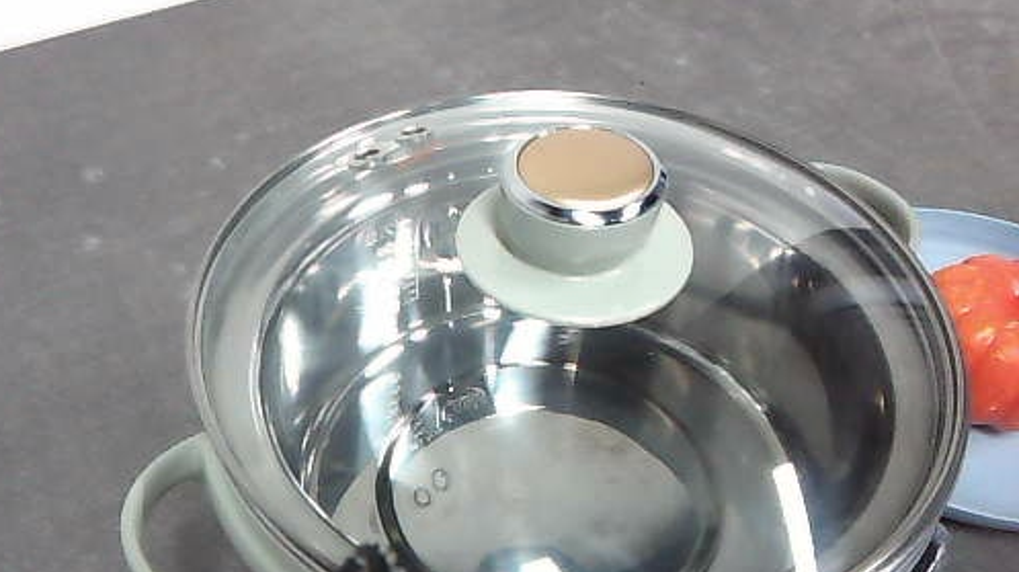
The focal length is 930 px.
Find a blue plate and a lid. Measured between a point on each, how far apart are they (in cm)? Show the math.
Blue plate: at (987, 497), depth ≈ 40.6 cm
Lid: at (640, 294), depth ≈ 25.8 cm
Gap across the image ≈ 20.5 cm
Depth gap = 40.6 − 25.8 = 14.8 cm
Straight-line distance = √(gap across the image² + depth gap²) = √(20.5² + 14.8²) = 25.3 cm
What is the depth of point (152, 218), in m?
0.579
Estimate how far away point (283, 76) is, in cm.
67.3
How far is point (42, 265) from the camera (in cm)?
55.5
